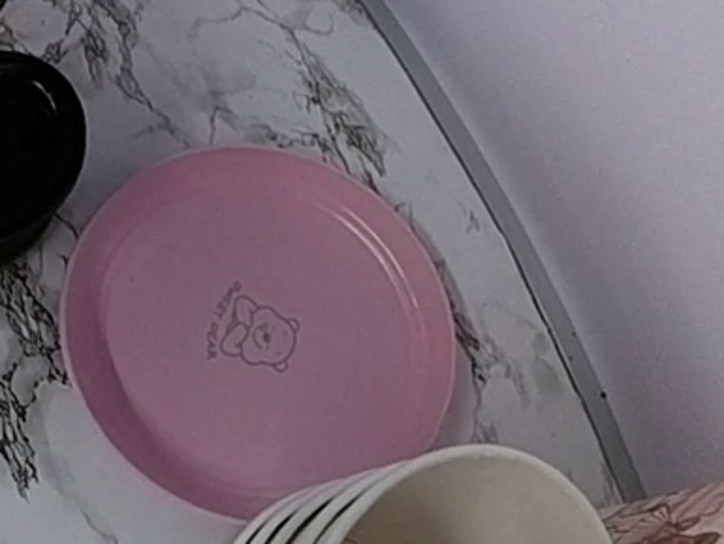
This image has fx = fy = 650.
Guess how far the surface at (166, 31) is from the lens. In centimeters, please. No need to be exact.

In camera coordinates, the surface at (166, 31) has a depth of 40 cm.

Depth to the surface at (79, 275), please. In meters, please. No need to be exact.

The camera sees the surface at (79, 275) at a depth of 0.28 m.

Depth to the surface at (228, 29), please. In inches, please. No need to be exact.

The depth of the surface at (228, 29) is 16 in.

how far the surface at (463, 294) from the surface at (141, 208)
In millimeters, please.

distance from the surface at (463, 294) to the surface at (141, 208) is roughly 195 mm

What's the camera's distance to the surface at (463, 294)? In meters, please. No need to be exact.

Relative to the camera, the surface at (463, 294) sits at a depth of 0.39 m.

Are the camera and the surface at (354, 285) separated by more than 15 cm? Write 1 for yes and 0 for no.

1

